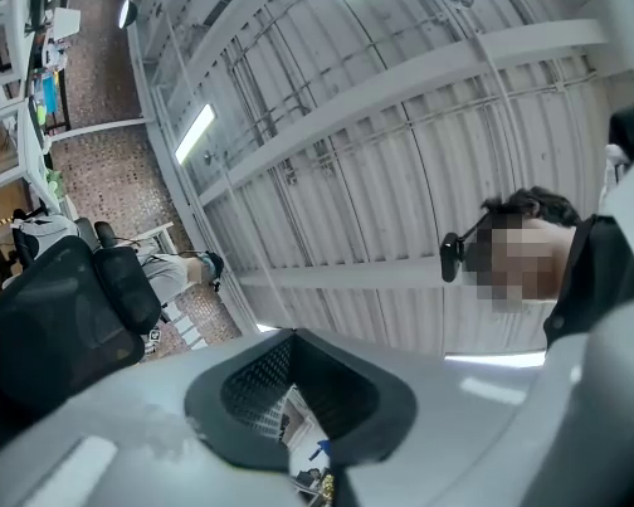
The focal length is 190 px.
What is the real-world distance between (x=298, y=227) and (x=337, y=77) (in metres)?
1.67

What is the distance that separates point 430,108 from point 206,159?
91.11 inches

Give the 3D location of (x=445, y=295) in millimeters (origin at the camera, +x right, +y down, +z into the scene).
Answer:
(1353, 453, 1846)

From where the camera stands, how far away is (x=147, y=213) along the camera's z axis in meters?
2.22

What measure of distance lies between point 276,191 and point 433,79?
6.281 ft

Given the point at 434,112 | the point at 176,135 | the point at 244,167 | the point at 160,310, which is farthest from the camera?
the point at 176,135

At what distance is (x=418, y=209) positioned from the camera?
1609mm

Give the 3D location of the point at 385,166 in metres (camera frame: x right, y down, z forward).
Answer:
(0.624, -0.750, 1.552)

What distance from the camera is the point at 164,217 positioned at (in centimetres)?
243.7

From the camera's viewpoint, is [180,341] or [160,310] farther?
[180,341]

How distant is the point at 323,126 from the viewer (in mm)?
1298

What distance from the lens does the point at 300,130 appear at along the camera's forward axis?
4.583ft

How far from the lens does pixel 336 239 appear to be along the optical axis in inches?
85.16

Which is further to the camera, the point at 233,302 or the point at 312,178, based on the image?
the point at 233,302

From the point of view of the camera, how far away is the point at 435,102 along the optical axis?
110.1 centimetres

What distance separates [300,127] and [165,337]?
11.438 feet

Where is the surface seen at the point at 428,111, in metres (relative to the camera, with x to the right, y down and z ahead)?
(0.914, -1.071, 1.165)

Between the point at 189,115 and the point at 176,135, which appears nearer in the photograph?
the point at 189,115

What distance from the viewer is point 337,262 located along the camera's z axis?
231.3cm

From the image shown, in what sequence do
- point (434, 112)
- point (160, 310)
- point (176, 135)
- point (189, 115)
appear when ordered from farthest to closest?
point (176, 135) → point (189, 115) → point (434, 112) → point (160, 310)

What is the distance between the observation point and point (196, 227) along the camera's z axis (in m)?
2.87

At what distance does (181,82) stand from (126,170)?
64.36 inches

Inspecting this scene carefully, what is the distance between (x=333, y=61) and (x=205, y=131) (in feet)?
4.95
